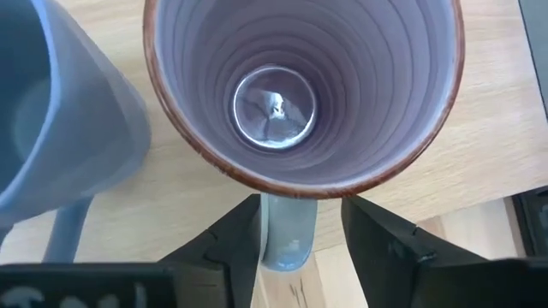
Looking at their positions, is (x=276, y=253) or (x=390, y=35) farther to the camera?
(x=276, y=253)

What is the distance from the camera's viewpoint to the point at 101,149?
98 millimetres

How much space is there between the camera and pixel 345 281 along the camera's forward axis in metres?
0.22

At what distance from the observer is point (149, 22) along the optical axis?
0.06 metres

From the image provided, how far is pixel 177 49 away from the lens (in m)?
0.07

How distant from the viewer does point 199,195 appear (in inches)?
6.57

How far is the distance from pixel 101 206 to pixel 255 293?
126 millimetres

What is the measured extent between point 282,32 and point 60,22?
8.2cm

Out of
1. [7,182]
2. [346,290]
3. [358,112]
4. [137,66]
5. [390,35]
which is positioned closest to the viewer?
[390,35]

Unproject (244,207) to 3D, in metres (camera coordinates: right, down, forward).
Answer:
(-0.010, 0.017, 0.091)

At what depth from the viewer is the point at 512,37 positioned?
0.20 metres

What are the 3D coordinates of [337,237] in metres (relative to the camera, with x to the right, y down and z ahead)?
(0.040, 0.052, 0.177)

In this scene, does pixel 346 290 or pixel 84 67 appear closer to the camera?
pixel 84 67

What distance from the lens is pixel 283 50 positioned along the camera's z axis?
0.14 metres

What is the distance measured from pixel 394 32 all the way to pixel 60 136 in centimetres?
10.1

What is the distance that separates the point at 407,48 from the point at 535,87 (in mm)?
185

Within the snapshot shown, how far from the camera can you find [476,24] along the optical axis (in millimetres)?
194

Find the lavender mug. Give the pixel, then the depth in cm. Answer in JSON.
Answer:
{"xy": [301, 89], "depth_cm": 15.3}
